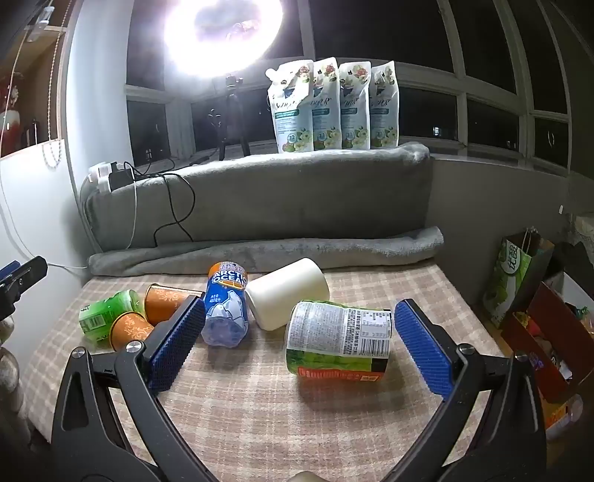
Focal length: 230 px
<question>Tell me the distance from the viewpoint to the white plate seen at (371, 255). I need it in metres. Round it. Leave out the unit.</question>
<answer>no white plate visible</answer>
<question>Tell me the distance from the viewpoint to the point at (355, 358). I need it in metres. Round it. Leave out the unit.</question>
<answer>0.18</answer>
<question>What depth would a depth sensor at the camera report for the plain cream cup, in metres? Round it. Leave out the unit.</question>
<answer>0.27</answer>
<question>Point to a green canister, then give the depth in metres.</question>
<answer>(340, 341), 0.18 m</answer>
<question>Find the grey blanket. Give the pixel, then the depth in metres.</question>
<answer>(297, 193), 0.40 m</answer>
<question>How far is the point at (314, 230) located from the point at (324, 316), in metres? Round it. Leave out the unit.</question>
<answer>0.25</answer>
